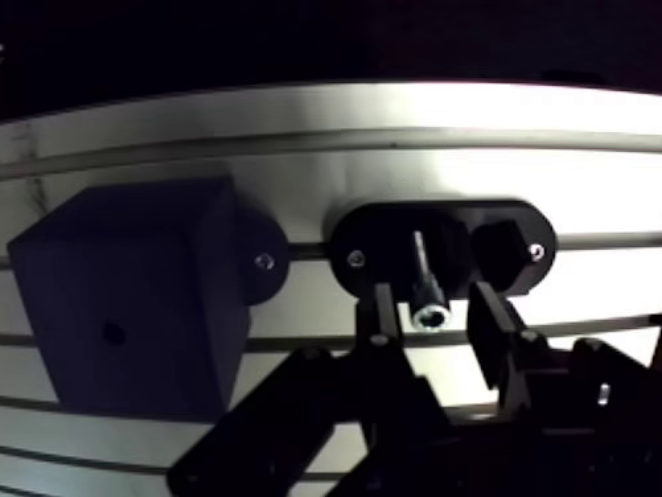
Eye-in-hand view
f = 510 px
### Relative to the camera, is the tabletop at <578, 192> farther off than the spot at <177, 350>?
yes

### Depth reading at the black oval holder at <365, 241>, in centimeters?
21.8 cm

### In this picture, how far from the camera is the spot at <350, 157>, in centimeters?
21.4 cm

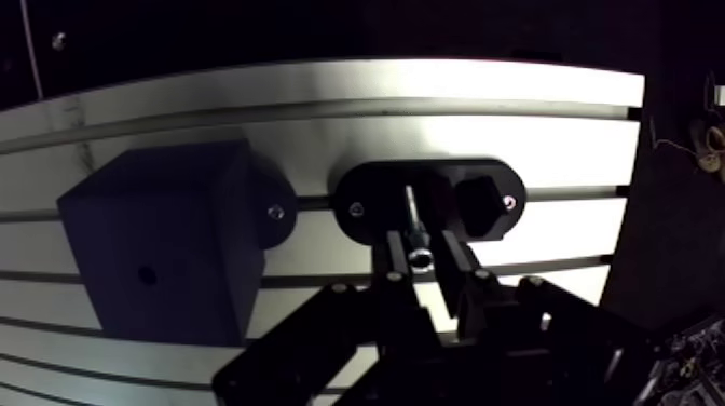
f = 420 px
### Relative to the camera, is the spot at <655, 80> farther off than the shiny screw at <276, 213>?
yes

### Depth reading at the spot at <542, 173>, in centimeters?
21.5 cm

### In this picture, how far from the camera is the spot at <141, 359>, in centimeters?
27.3 cm

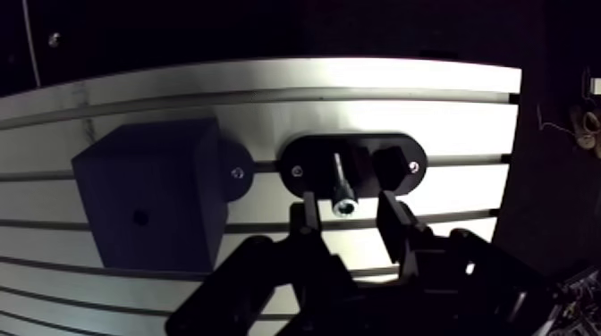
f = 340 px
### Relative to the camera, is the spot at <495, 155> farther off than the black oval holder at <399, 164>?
yes

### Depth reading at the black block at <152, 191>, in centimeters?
17.1 cm

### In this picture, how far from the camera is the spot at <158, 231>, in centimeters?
18.0 cm

